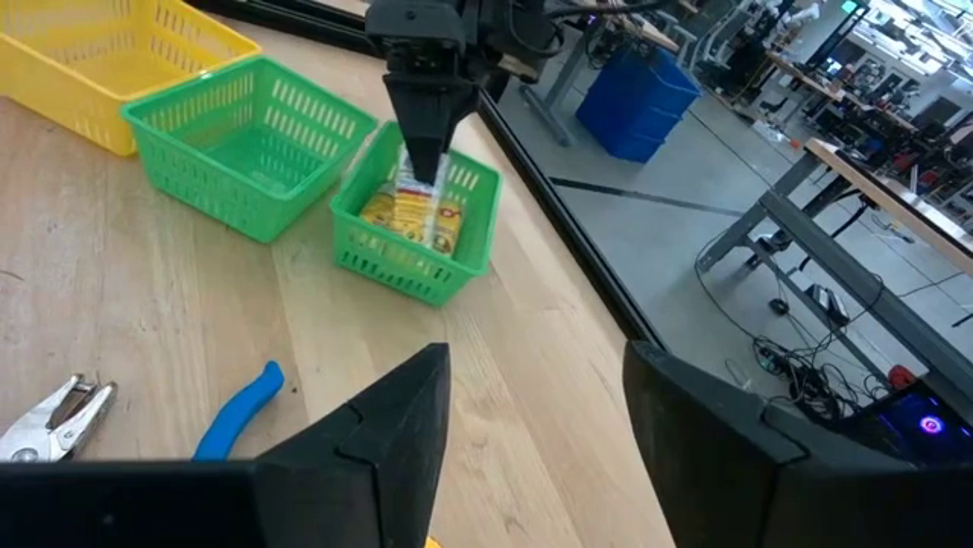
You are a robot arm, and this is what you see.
- How far ahead of the fingertips is the yellow packet located at (450, 212), measured along the gripper's pointing direction (centimeters)? No need to be exact. Just the number.
= 32
- The yellow packet located at (450, 212): left or right of the hand?
= left
- In image space from the wrist cam, does the gripper go up or down toward the blue handle located at (251, 398)?
= down
- What depth would a depth sensor at the camera report for the blue handle located at (251, 398) (centimeters)? No need to be exact. Just the number.
= 25
- L/R offset to the blue handle located at (251, 398) from the tips (centimeters)? No need to be exact. Just the number. Use signs: + is right.
= -13
